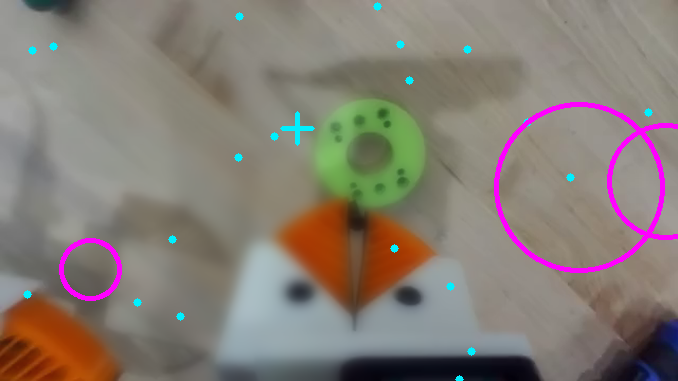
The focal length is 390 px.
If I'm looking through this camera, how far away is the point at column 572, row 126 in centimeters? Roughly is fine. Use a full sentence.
The point at column 572, row 126 is at a depth of 32 cm.

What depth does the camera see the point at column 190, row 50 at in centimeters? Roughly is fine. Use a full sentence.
From the lens, the point at column 190, row 50 is about 31 cm away.

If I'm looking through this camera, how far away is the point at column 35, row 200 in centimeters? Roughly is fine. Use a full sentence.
The camera is separated from the point at column 35, row 200 by 34 cm.

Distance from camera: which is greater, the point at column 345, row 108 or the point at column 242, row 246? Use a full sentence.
When the point at column 345, row 108 and the point at column 242, row 246 are compared by camera distance, the farther is the point at column 242, row 246.

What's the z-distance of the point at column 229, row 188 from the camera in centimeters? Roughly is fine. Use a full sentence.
The estimated depth of the point at column 229, row 188 from the camera is 34 cm.

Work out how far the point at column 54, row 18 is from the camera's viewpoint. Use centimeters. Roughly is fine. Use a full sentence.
The point at column 54, row 18 lies at roughly 30 cm from the camera.

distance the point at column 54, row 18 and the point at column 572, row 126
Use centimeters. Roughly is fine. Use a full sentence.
A straight line from the point at column 54, row 18 to the point at column 572, row 126 would be 43 cm long.

